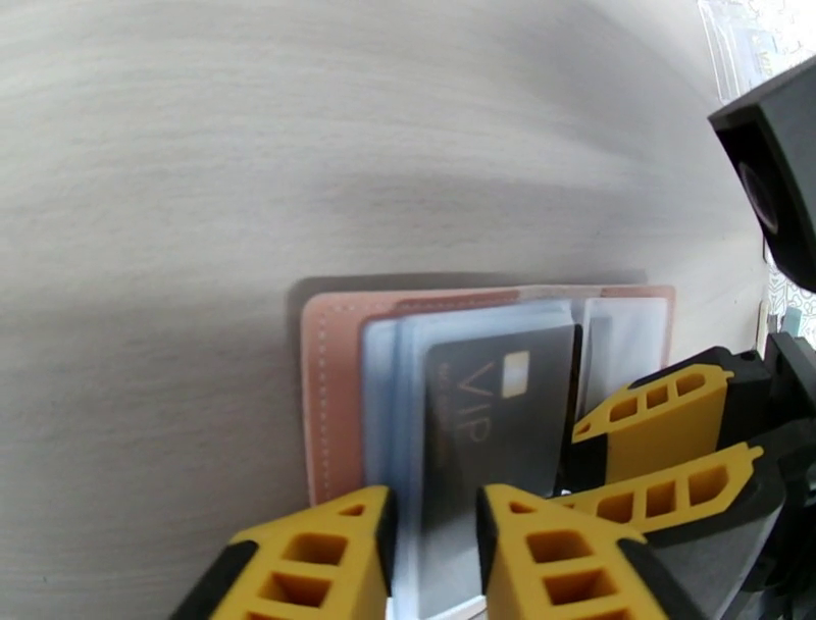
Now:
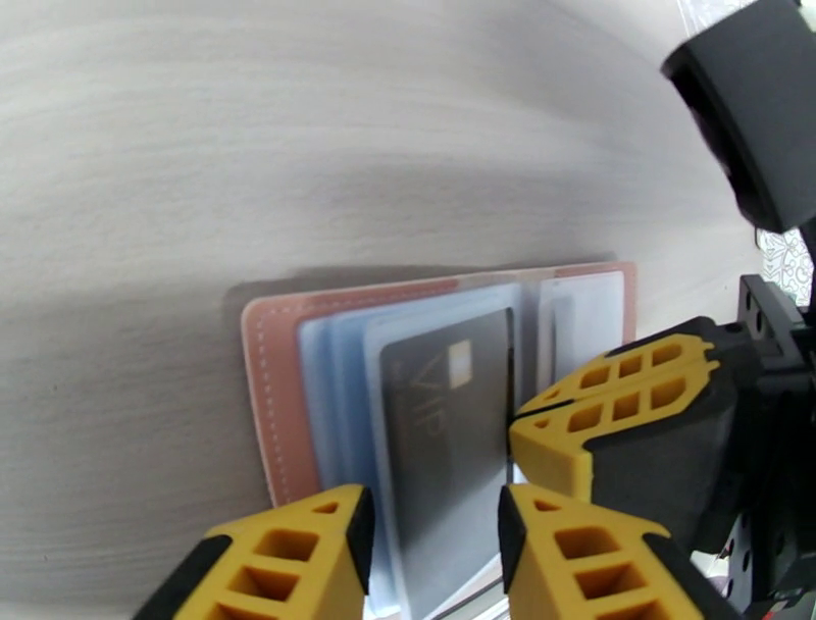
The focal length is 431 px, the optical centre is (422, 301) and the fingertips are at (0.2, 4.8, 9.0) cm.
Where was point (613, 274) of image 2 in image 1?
[658, 300]
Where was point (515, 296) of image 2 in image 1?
[569, 310]
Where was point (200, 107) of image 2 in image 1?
[225, 92]
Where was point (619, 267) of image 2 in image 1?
[662, 292]
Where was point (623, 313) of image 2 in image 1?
[663, 339]
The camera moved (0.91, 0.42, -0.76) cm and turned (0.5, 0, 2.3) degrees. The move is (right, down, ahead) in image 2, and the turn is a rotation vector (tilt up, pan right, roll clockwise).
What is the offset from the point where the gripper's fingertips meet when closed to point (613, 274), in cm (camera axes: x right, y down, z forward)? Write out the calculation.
Match in image 1: (658, 300)
Lens distortion: too large to triangulate
Depth by eye: about 16.2 cm
Right of the camera: about 7.8 cm
Down from the camera: about -1.1 cm
Offset = (right, down, depth) - fingertips = (7.8, -1.1, 16.2) - (0.2, 4.8, 9.0) = (7.6, -5.9, 7.2) cm
Would the fingertips close on that exact spot? no
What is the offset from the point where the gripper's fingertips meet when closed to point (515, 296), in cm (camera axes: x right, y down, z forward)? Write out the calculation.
Match in image 1: (569, 310)
Lens distortion: too large to triangulate
Depth by eye: about 12.5 cm
Right of the camera = (x - centre x) * depth / focal length = (515 - 422) * 12.5 / 431 = 2.7 cm
Down from the camera = (y - centre y) * depth / focal length = (296 - 301) * 12.5 / 431 = -0.1 cm
Offset = (right, down, depth) - fingertips = (2.7, -0.1, 12.5) - (0.2, 4.8, 9.0) = (2.5, -4.9, 3.5) cm
Would the fingertips close on that exact spot? no
